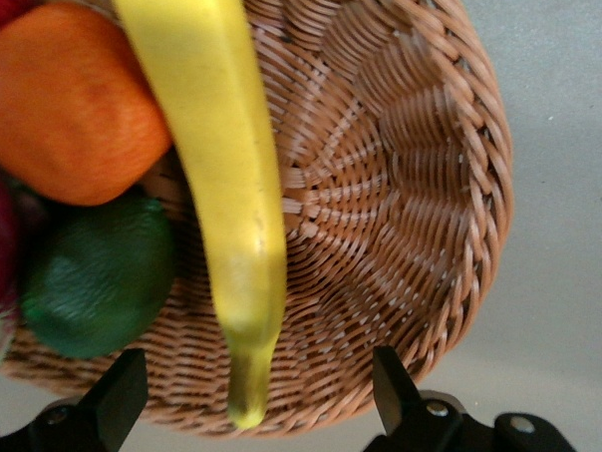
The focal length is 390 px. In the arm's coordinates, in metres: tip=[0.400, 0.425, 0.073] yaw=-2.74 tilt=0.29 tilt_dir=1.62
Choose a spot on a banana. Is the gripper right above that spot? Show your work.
Banana: at (184, 22)
Going straight down, the gripper lands at: (260, 354)
Gap right in the picture ≈ -0.019 m
Gap up in the picture ≈ 0.127 m
Picture right, in the arm's axes = (cos(yaw), sin(yaw)) = (cos(-2.74), sin(-2.74)) = (-0.920, -0.391)
Picture up, in the arm's axes = (-sin(yaw), cos(yaw)) = (0.391, -0.920)
Move = gap right × picture right + gap up × picture up = -0.019 × (-0.920, -0.391) + 0.127 × (0.391, -0.920) = (0.067, -0.109) m
New position = tip + move = (0.400, 0.425) + (0.067, -0.109) = (0.467, 0.316) m
Distance to move = √(0.067² + (-0.109)²) = 0.128 m
Lined up (within 0.02 m)? 0.128 ≥ 0.02, so no
